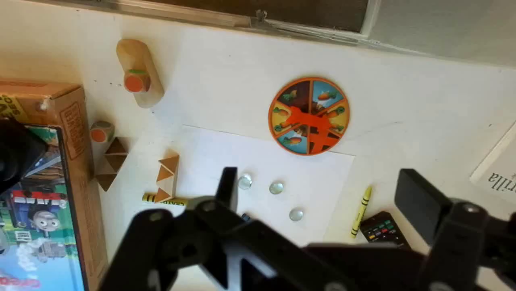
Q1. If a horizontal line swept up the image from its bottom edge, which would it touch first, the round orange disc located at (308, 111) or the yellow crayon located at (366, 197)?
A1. The yellow crayon.

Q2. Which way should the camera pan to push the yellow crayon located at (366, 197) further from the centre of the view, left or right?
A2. Left.

